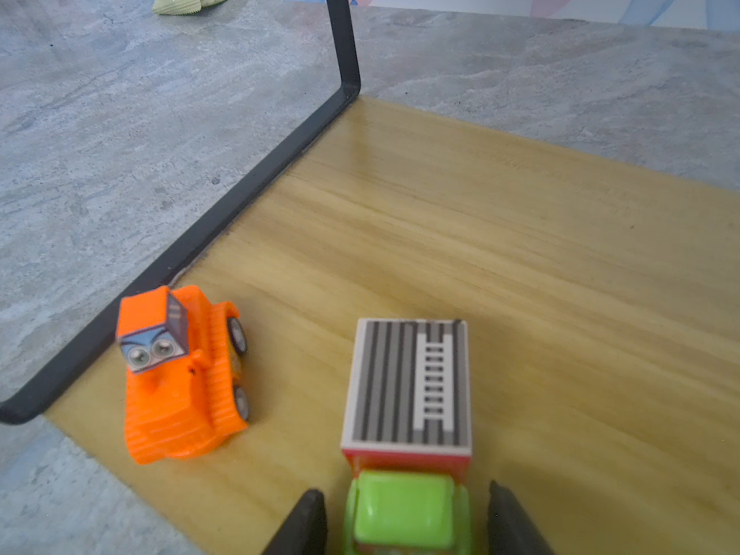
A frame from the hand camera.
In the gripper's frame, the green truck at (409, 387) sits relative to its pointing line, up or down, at 3.4 cm up.
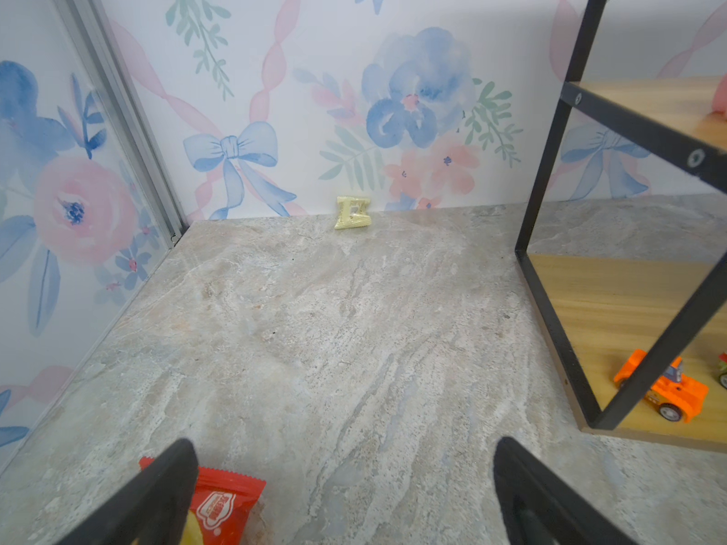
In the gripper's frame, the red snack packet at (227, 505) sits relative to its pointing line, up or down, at 9.6 cm down.
